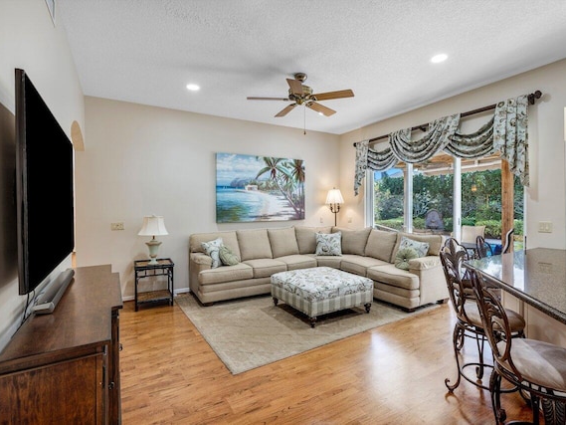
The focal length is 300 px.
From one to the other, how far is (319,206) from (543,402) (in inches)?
187

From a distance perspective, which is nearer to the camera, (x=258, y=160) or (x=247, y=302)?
(x=247, y=302)

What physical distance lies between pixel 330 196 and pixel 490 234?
2780 millimetres

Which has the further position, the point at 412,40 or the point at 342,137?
the point at 342,137

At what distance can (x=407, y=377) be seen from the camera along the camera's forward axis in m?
2.31

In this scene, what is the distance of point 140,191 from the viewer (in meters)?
4.45

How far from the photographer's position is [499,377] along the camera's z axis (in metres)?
1.72

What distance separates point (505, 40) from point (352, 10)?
1514mm

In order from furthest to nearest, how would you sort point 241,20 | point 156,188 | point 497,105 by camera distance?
point 156,188
point 497,105
point 241,20

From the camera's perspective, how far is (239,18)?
2387 millimetres

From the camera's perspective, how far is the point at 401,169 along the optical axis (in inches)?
203

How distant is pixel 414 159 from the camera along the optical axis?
15.0 feet

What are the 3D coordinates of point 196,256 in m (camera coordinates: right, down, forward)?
(-1.22, 0.62, 4.31)

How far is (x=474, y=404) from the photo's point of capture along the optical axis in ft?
6.56

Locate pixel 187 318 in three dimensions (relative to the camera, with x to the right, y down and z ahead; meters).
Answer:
(-1.14, 1.27, 3.65)

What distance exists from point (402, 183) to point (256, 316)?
334 cm

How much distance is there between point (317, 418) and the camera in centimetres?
190

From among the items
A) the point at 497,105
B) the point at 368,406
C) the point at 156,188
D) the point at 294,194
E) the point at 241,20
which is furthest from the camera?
the point at 294,194

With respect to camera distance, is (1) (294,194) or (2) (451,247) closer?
(2) (451,247)

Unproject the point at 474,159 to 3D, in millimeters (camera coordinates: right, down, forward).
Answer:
(2632, -722, 4051)

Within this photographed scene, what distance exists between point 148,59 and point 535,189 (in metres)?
4.31

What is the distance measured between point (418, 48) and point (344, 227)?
154 inches

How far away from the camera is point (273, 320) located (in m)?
3.48
